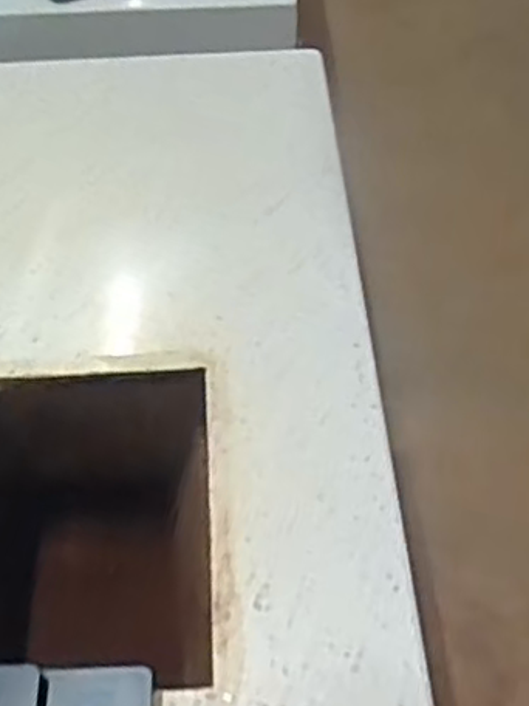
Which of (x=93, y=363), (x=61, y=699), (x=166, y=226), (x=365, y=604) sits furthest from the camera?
(x=166, y=226)

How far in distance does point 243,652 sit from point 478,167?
151.0cm

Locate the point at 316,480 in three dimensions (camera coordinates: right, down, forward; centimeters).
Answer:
(2.7, 6.6, 51.2)

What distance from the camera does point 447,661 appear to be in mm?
1281

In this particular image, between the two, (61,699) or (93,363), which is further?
(93,363)

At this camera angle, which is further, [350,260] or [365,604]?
[350,260]

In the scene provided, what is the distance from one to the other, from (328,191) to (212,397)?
176 millimetres

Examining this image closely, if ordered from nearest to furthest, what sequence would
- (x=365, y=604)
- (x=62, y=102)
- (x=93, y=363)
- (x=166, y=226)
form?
1. (x=365, y=604)
2. (x=93, y=363)
3. (x=166, y=226)
4. (x=62, y=102)

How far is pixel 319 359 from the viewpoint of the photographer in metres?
0.553

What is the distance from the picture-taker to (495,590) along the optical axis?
1340 millimetres

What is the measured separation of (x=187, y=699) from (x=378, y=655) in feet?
0.302

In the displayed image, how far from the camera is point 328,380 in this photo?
1.788 feet

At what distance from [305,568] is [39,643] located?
0.285 metres

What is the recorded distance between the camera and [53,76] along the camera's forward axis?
27.48 inches

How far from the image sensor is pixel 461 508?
1.389m

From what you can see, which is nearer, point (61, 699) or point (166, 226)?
point (61, 699)

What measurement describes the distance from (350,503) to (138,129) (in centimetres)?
31.3

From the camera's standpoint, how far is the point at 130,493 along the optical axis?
730mm

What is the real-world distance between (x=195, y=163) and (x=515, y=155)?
131.3 centimetres

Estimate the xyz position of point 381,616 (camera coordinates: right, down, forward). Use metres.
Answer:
(0.056, 0.126, 0.475)

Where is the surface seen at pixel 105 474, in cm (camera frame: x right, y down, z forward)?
(-12.2, 9.0, 71.3)

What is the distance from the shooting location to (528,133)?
1.871 m

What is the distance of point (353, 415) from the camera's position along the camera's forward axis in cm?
53.4
